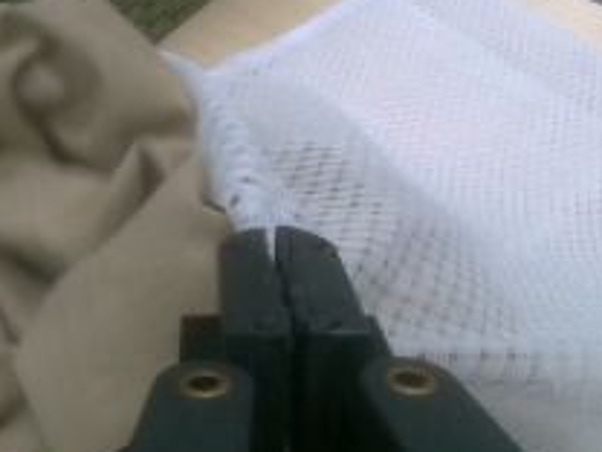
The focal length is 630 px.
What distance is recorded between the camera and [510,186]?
344 millimetres

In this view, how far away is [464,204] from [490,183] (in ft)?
0.073

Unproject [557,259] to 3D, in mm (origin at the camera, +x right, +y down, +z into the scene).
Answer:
(121, 16, 321)

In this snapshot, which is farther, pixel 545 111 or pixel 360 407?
pixel 545 111

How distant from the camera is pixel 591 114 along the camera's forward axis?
1.263ft

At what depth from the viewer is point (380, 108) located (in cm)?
36.6

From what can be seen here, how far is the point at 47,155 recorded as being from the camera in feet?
0.585

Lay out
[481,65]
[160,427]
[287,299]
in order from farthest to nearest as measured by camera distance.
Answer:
[481,65]
[287,299]
[160,427]

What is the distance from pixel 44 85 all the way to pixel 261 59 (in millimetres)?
217

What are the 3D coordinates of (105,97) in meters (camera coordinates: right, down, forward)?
(-0.056, -0.037, 0.175)

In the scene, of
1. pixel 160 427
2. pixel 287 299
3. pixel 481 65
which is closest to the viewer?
pixel 160 427

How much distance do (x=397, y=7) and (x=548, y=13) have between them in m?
0.099

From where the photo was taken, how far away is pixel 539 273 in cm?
31.3

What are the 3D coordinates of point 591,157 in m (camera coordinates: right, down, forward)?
(0.155, -0.036, 0.364)

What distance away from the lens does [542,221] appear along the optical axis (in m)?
0.334

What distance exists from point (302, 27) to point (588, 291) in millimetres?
222

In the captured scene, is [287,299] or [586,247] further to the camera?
[586,247]

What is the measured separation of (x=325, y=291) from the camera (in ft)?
0.291

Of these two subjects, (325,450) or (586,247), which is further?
(586,247)

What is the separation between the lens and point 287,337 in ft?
0.255

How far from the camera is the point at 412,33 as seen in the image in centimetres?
40.8

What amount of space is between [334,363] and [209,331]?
0.059 feet
